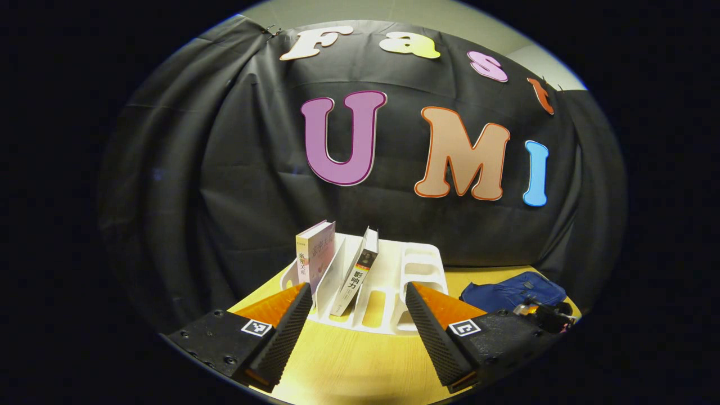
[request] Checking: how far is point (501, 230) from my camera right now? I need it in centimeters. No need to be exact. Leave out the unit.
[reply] 51
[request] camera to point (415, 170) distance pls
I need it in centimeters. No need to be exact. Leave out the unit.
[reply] 48
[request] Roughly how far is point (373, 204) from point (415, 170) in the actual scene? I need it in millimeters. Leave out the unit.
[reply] 167
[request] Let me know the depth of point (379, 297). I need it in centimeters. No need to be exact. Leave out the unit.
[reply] 46
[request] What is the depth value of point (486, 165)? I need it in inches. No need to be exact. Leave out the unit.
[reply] 18
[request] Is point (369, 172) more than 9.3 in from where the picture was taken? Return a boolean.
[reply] true
